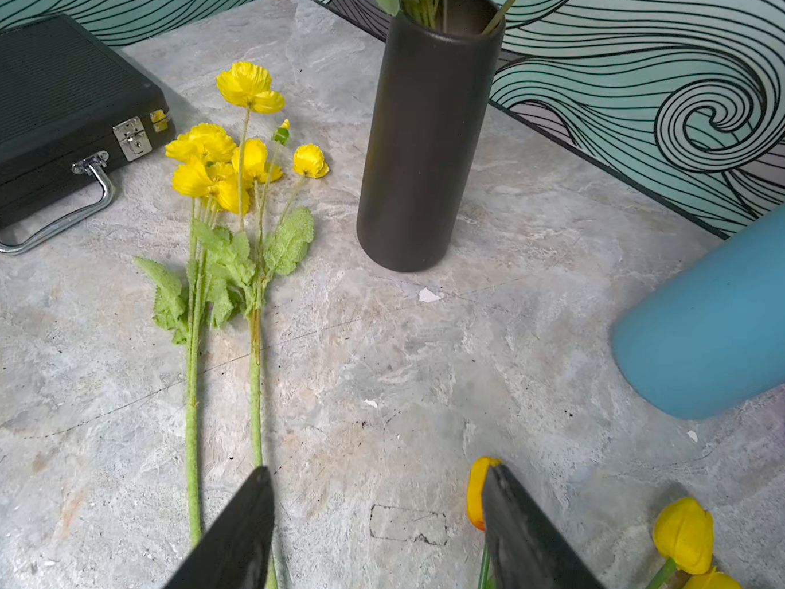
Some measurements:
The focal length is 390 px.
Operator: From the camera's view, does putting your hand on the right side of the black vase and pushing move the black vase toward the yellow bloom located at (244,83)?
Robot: yes
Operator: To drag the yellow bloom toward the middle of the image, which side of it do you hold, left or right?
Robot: right
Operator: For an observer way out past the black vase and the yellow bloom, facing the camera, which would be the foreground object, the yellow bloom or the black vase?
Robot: the yellow bloom
